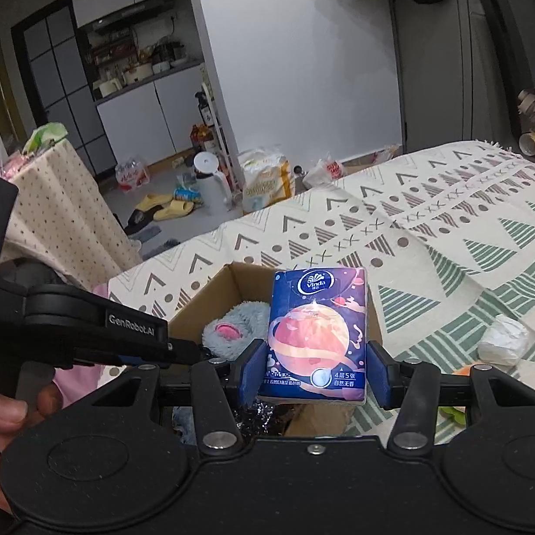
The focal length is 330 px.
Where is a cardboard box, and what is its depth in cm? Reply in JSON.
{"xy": [240, 282], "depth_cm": 32.9}
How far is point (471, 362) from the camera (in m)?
0.277
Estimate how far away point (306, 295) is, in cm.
15.0
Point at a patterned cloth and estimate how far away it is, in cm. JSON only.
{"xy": [465, 233], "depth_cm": 43.6}
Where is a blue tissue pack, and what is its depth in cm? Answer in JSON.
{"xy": [317, 331], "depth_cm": 13.8}
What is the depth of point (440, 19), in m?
1.028
